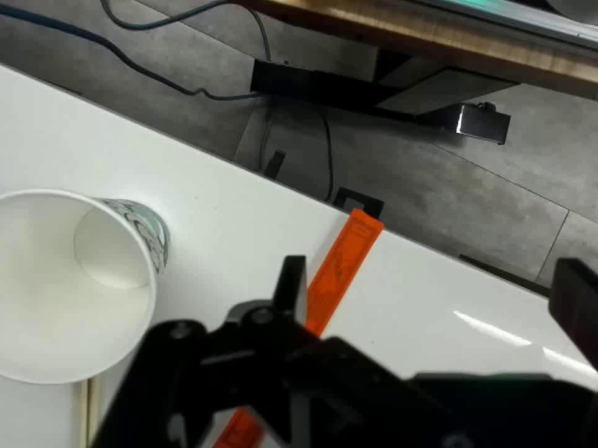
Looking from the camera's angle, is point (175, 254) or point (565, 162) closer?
point (175, 254)

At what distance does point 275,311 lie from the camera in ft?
0.389

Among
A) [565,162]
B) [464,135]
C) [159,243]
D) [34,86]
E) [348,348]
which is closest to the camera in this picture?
[348,348]

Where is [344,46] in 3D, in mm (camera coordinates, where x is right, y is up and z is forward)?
(120, 463, 1185)

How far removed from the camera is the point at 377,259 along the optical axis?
0.335m

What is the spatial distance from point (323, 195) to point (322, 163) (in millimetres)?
85

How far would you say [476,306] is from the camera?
0.343m

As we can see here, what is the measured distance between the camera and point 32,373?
0.209 m

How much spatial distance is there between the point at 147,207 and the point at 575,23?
1.296 ft

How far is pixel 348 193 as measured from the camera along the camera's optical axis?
118.3cm

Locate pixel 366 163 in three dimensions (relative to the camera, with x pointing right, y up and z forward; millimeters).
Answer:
(185, 166, 1232)

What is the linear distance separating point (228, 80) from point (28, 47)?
470 millimetres

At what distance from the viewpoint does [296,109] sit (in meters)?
1.201

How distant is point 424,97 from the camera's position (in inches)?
29.81

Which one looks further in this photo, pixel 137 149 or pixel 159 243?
pixel 137 149

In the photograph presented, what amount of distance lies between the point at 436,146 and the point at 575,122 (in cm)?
43.4

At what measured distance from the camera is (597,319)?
0.402 feet

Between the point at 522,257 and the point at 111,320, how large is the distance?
1295mm

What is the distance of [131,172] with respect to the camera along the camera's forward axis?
0.316 m

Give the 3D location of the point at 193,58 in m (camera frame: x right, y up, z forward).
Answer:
(-0.260, 0.413, 1.170)

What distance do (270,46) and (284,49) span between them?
36 mm

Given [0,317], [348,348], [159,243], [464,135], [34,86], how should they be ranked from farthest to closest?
[464,135] → [34,86] → [159,243] → [0,317] → [348,348]

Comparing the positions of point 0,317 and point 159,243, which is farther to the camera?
point 159,243
